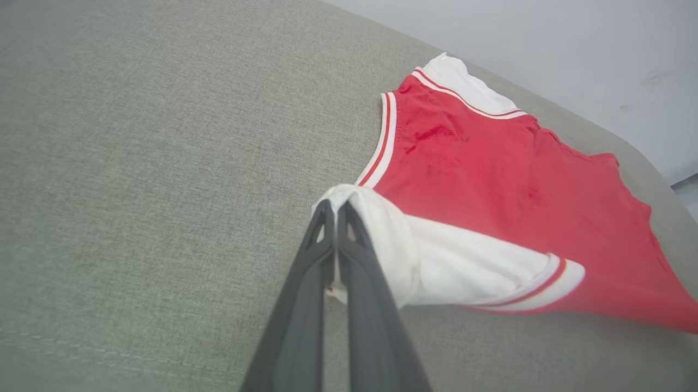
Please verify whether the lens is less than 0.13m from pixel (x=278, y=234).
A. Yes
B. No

B.

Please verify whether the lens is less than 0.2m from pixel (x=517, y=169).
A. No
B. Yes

A.

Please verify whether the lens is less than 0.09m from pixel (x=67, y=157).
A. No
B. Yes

A.

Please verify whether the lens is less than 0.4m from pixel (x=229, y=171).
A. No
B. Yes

B.

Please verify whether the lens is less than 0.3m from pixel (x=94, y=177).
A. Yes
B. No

A.

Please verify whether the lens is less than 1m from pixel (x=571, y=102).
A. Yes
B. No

A.

